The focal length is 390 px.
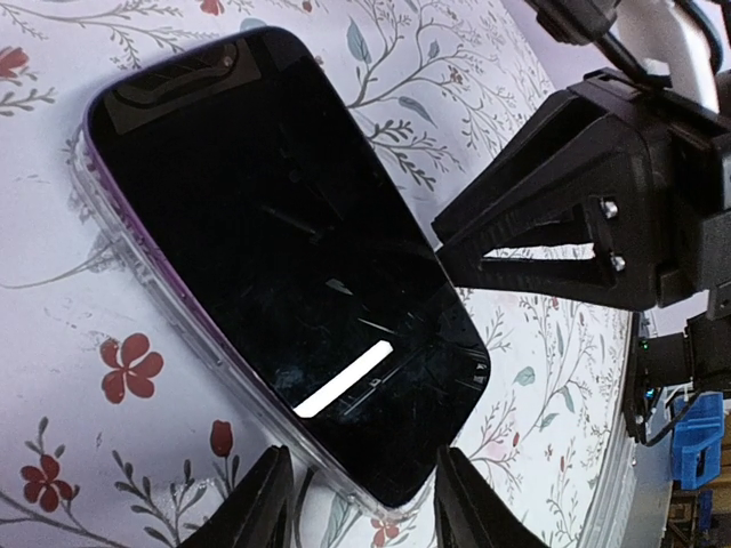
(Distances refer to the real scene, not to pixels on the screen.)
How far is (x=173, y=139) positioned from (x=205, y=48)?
0.030m

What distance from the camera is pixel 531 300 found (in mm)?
216

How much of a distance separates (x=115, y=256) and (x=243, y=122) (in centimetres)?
4.7

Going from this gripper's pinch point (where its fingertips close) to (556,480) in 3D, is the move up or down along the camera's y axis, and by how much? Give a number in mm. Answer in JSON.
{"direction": "down", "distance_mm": 79}

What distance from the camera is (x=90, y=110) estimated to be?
6.7 cm

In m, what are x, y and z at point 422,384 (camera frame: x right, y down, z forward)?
(0.019, 0.036, 0.117)

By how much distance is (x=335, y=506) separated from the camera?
0.103 m

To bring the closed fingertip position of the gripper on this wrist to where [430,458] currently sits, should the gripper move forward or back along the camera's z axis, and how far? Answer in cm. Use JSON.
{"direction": "forward", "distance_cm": 2.1}

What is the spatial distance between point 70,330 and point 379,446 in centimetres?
8.7

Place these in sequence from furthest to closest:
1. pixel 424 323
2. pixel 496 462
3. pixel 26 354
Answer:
pixel 496 462 → pixel 424 323 → pixel 26 354

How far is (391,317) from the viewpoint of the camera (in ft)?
0.371

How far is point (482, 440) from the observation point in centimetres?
15.6

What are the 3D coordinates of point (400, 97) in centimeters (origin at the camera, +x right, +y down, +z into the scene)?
(1.9, -8.4, 17.8)

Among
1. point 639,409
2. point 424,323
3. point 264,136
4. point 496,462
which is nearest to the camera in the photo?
point 264,136

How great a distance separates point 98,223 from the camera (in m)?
0.081

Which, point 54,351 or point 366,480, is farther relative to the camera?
point 366,480

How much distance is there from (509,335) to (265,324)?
0.469 feet

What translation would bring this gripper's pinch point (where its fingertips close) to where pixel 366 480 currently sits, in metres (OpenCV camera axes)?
(0.001, 0.008, 0.005)

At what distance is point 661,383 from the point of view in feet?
1.111

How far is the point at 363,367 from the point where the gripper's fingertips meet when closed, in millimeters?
27

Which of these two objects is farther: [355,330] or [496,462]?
[496,462]

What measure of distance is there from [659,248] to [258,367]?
11.6 centimetres

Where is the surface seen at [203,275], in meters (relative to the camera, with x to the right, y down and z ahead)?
(-0.035, 0.002, 0.081)

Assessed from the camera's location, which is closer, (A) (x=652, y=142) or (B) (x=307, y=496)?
(A) (x=652, y=142)

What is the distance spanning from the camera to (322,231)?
103 millimetres

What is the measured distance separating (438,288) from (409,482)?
0.064 metres

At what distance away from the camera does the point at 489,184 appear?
14.5 centimetres
